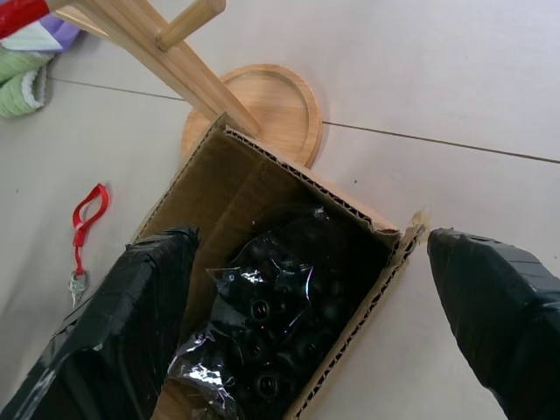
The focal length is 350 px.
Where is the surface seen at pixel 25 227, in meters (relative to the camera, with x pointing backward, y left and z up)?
(-0.390, 0.284, -0.021)

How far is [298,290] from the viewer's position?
0.19 meters

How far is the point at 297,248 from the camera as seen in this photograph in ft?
0.64

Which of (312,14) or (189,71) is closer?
(189,71)

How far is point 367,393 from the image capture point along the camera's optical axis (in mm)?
205

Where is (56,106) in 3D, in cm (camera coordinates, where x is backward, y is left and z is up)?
(-44.3, 28.3, 13.3)

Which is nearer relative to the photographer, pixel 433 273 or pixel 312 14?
pixel 433 273

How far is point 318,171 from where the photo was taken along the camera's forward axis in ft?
0.88

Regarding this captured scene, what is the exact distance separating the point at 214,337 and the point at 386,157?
0.558 ft

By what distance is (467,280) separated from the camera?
0.08 meters

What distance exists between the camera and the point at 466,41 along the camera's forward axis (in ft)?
0.83

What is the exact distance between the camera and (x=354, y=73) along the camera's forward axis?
278mm

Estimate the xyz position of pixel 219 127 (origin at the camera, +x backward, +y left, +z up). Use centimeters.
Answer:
(-18.9, 3.1, 4.5)

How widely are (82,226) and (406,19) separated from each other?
348mm

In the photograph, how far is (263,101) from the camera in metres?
0.29

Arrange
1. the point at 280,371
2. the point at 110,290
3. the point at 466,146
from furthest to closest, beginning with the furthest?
the point at 466,146 > the point at 280,371 > the point at 110,290

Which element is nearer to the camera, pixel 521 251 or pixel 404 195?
pixel 521 251

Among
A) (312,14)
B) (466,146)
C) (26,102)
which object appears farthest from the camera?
(26,102)

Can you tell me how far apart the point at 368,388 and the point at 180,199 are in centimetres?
15.8

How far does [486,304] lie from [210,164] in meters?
0.16

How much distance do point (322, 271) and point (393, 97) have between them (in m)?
0.15

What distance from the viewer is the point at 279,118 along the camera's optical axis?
282 millimetres

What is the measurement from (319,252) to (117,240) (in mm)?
223
